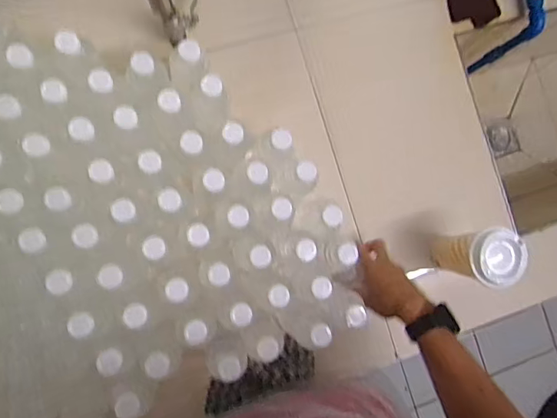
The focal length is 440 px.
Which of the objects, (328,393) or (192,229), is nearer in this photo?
(192,229)

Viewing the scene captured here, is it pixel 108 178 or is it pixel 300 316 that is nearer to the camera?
pixel 108 178

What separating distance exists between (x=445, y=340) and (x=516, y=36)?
63.4 cm

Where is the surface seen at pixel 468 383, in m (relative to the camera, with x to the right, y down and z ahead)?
(0.234, 0.216, 0.547)

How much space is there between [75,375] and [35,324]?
7.8cm

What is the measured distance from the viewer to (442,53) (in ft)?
2.694

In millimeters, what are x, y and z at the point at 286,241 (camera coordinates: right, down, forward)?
(11, 45, 615)

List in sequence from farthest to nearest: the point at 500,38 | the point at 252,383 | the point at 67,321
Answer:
the point at 500,38 > the point at 252,383 > the point at 67,321

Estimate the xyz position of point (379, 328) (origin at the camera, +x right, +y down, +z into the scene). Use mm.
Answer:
(179, 211, 783)

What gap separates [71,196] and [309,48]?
0.473 meters

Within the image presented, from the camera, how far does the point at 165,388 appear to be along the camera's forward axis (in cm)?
71.9

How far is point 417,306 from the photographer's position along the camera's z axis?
1.946ft

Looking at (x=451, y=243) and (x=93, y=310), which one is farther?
(x=451, y=243)

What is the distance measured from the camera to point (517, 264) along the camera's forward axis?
0.664 m

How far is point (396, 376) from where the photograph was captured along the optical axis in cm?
73.5

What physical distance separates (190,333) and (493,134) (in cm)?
110.8

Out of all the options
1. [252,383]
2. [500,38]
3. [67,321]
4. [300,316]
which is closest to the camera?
[67,321]

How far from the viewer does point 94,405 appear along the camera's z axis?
53.8 centimetres

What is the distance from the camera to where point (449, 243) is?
2.387 ft

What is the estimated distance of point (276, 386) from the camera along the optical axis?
71.3cm

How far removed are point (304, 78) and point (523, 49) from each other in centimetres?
77.1

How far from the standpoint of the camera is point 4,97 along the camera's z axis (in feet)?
1.721

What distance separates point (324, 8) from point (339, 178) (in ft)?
0.989
